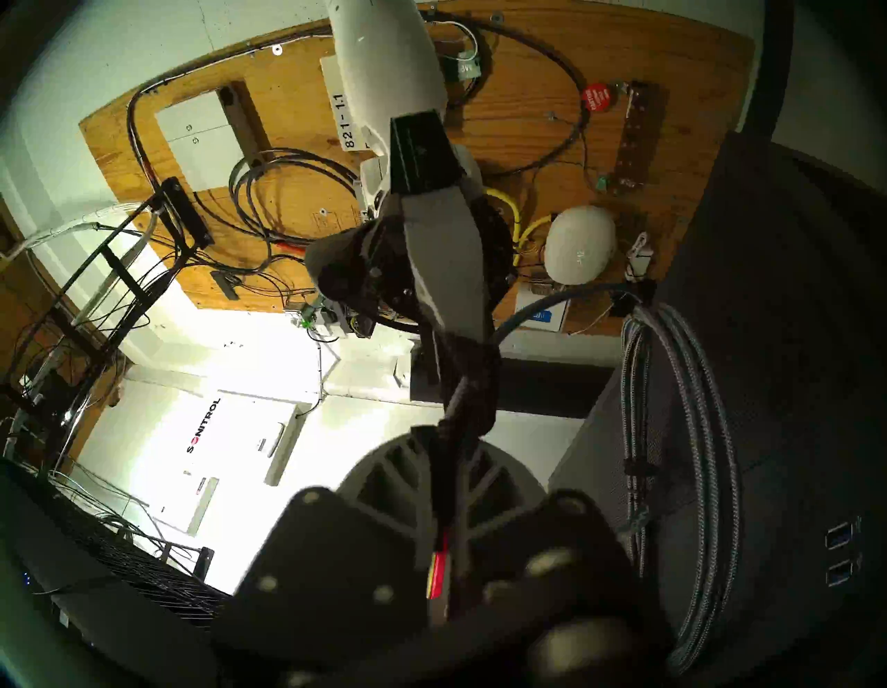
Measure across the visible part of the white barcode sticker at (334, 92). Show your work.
Real size ≈ 24.9 cm
Endpoints: (322, 57), (356, 151)
Size in pixels = √((356 - 322)² + (151 - 57)²) = 100 px
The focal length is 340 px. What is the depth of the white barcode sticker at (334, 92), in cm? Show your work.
Distance = focal length × real size / size in pixels = 340 × 24.9 / 100 = 84.7 cm
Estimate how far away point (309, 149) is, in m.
1.04
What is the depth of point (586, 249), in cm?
101.6
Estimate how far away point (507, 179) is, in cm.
102.7
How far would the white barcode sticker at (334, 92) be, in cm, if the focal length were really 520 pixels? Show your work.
Distance = focal length × real size / size in pixels = 520 × 24.9 / 100 = 129.5 cm
